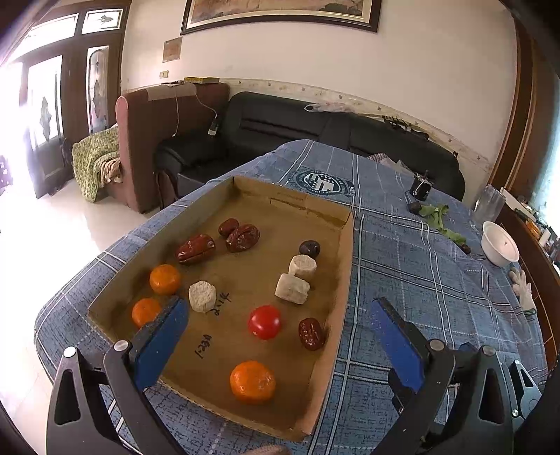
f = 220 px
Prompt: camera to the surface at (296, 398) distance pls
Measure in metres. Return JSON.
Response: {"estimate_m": 0.141}

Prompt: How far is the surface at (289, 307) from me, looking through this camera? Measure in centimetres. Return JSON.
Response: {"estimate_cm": 21.2}

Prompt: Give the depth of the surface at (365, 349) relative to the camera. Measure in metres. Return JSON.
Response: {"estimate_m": 0.186}

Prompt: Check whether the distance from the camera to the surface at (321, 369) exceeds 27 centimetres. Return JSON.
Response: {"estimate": false}

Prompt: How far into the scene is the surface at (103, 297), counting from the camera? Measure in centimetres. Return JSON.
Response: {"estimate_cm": 14.4}

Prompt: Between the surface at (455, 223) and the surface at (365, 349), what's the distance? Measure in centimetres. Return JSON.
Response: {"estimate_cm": 51.2}

